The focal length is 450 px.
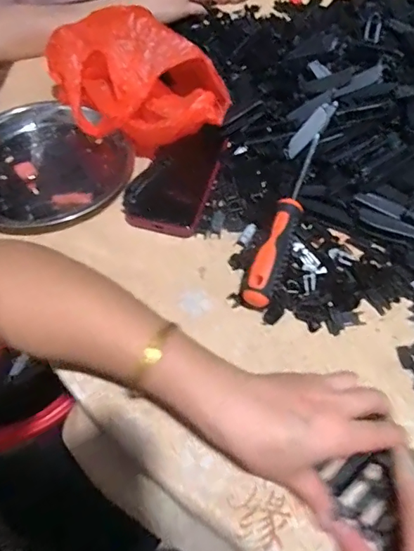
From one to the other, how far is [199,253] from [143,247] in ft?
0.189

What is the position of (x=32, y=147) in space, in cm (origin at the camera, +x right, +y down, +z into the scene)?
(-20.1, -15.2, 52.6)

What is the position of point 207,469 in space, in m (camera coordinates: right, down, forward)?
(0.003, 0.141, 0.373)

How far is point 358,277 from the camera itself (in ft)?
1.451

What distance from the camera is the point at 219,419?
31.7cm

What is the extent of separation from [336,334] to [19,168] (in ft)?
1.242

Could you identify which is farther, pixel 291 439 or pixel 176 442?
pixel 176 442

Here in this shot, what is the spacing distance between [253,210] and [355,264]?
12.1cm

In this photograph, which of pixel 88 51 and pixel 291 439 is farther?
pixel 88 51

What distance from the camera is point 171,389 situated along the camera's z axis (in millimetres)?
322

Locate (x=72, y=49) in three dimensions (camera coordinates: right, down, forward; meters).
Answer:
(-0.152, -0.258, 0.491)

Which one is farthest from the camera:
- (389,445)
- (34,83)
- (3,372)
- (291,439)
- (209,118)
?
(3,372)

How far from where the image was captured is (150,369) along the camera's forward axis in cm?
32.4

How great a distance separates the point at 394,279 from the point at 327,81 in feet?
0.813

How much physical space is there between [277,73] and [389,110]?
0.500ft

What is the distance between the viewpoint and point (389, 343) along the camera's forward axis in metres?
0.422

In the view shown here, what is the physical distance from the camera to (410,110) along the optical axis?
483mm

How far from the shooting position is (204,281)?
450 mm

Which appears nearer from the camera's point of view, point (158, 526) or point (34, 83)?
point (158, 526)

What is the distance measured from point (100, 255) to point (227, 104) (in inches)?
8.05

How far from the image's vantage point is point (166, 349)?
0.331 metres

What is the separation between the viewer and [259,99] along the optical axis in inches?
20.71

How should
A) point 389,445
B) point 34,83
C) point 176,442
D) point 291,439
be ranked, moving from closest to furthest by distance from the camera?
point 291,439, point 389,445, point 176,442, point 34,83
